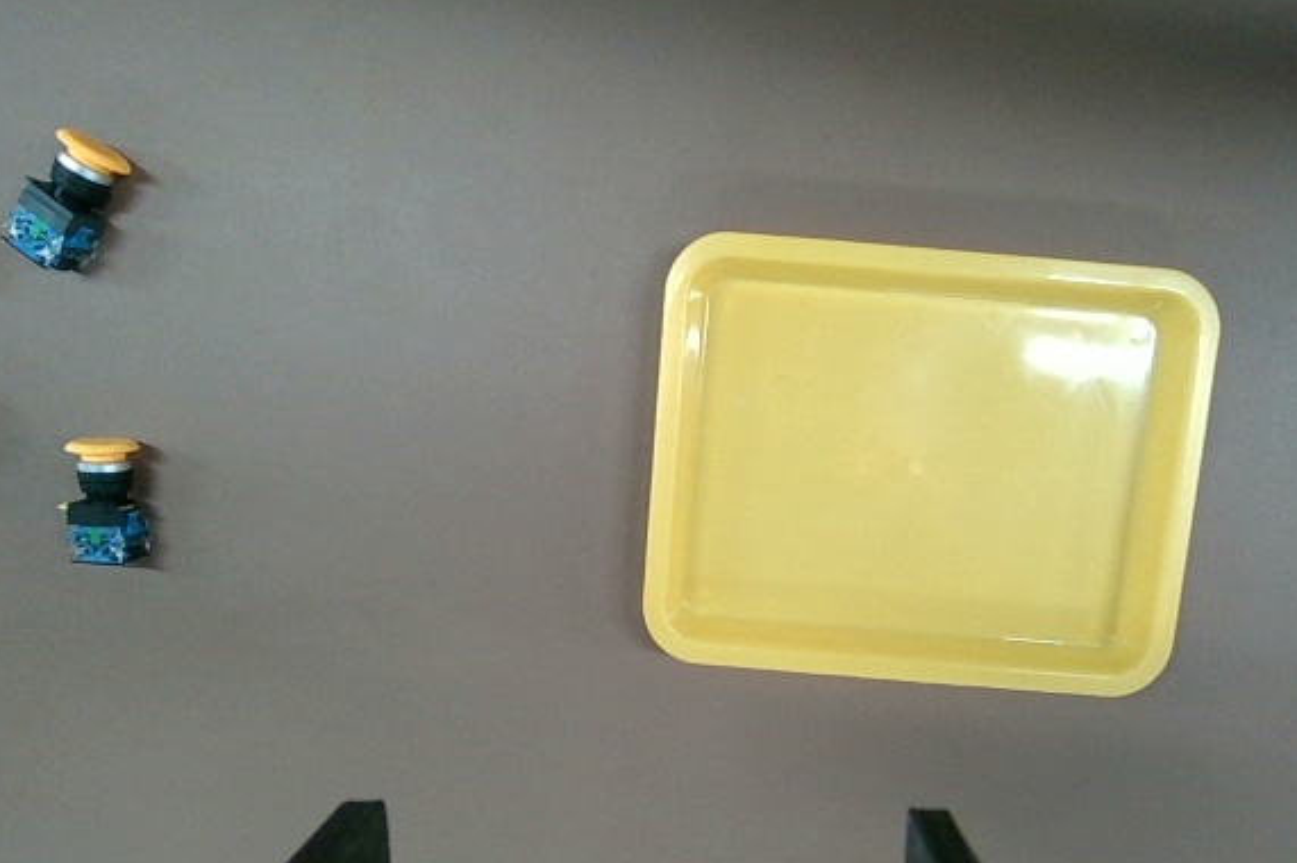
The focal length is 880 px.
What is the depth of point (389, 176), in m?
0.549
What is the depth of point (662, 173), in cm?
54.6
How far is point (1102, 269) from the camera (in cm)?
52.6
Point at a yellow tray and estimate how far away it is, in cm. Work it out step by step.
Pixel: (927, 455)
Edge pixels: (655, 443), (1196, 488)
Size in the image = sqrt((1196 - 655)**2 + (488 - 443)**2) = 543 px
Real size ~ 33.6 cm
Depth = focal length * real size / size in the image = 880 * 33.6 / 543 = 54.5 cm
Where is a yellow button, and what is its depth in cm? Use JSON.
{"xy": [96, 155], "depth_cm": 52.3}
